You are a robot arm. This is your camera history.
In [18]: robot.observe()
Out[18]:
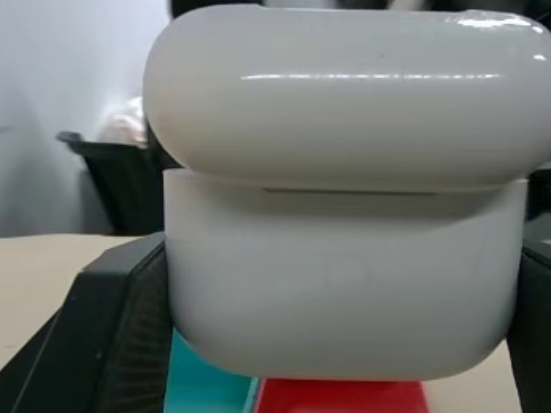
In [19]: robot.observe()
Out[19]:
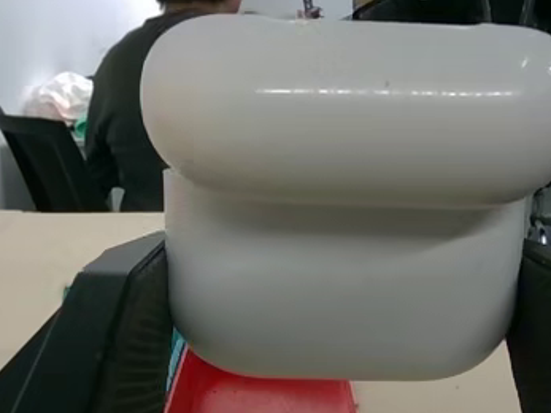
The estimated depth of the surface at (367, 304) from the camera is 8.5 centimeters.
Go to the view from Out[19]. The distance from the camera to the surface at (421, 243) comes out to 8.3 centimeters.
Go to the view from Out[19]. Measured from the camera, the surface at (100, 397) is 6.3 centimeters away.
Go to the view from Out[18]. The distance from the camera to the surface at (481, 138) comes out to 7.4 centimeters.
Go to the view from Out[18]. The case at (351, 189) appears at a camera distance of 8.1 centimeters.
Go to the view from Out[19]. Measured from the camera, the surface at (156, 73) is 7.8 centimeters away.
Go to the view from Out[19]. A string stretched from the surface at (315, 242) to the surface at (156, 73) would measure 3.0 centimeters.
